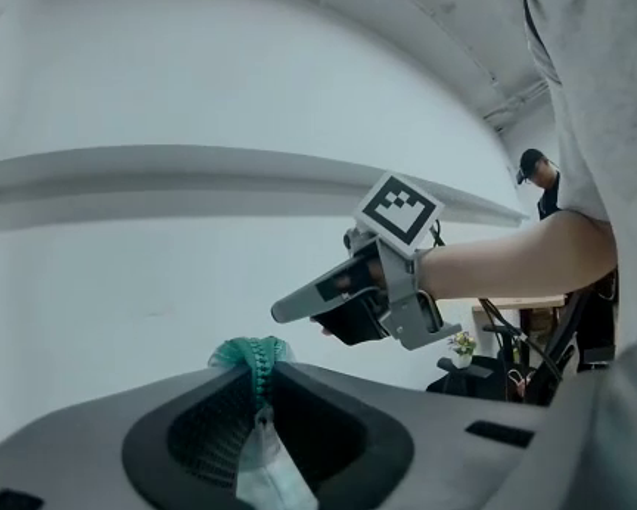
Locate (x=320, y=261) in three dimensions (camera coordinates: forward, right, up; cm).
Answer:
(86.2, 0.9, -2.5)

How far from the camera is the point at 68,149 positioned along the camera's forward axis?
0.986 ft

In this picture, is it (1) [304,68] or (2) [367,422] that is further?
(1) [304,68]

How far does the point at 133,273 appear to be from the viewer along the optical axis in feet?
1.569

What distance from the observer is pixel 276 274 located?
74.0 cm

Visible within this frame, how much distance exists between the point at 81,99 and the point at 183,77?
33.9 cm

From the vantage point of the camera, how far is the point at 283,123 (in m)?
0.713

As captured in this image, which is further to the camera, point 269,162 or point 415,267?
point 269,162

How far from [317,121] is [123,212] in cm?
77.6

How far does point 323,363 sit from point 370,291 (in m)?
0.660

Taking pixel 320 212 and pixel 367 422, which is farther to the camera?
pixel 320 212

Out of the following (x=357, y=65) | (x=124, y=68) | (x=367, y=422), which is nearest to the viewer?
(x=367, y=422)

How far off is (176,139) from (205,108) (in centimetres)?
16.4

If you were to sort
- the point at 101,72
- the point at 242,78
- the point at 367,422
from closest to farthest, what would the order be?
the point at 367,422 → the point at 101,72 → the point at 242,78

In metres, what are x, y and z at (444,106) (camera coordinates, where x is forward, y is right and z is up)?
(1.697, 1.156, 1.253)

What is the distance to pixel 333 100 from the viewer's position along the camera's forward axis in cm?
92.1

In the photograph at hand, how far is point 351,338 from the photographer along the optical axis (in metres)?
0.267

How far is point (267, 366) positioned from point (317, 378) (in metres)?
0.026

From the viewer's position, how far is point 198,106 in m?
0.540

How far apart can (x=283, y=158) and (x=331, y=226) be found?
0.346 m

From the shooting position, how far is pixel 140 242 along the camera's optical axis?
0.505 metres

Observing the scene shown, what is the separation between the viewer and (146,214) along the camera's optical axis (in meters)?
0.528

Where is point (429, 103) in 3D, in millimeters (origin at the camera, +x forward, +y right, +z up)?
(1619, 971, 1212)
